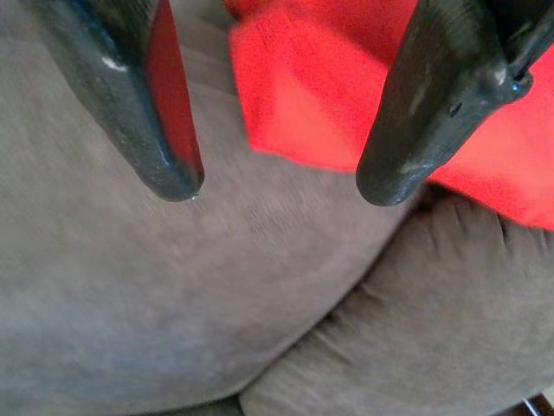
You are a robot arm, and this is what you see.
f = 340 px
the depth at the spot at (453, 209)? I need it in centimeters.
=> 31.8 cm from the camera.
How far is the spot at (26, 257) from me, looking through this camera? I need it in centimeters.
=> Roughly 23.1 cm from the viewpoint.
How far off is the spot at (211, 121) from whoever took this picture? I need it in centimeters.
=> That's 24.2 cm.
